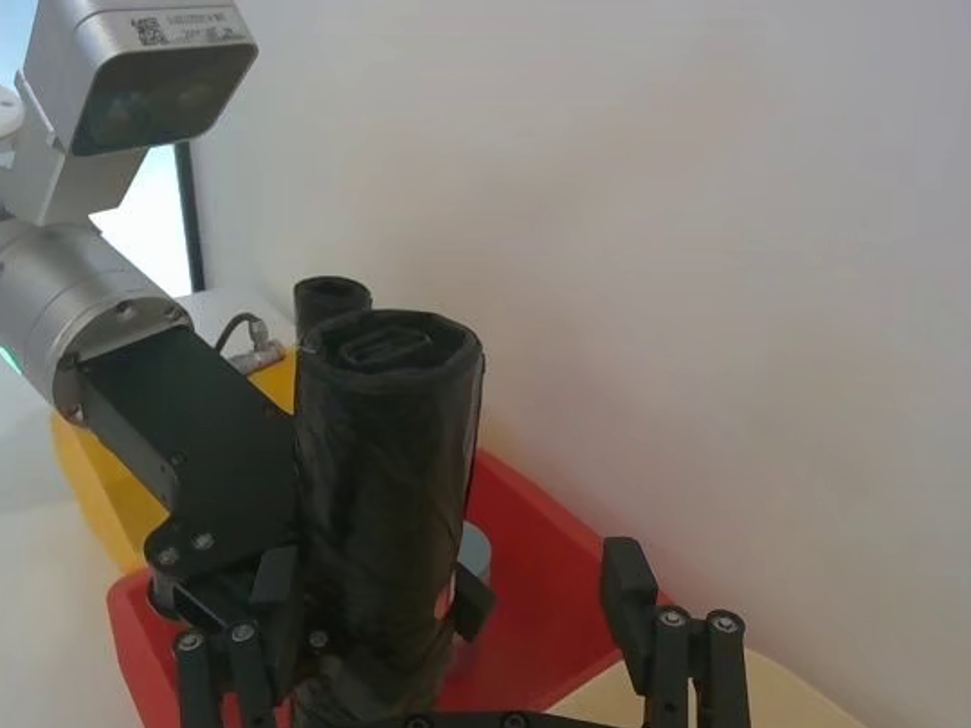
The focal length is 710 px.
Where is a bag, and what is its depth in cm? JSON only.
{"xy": [384, 487], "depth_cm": 15.3}
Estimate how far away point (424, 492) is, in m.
0.157
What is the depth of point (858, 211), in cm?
26.8
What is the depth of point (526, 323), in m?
0.449
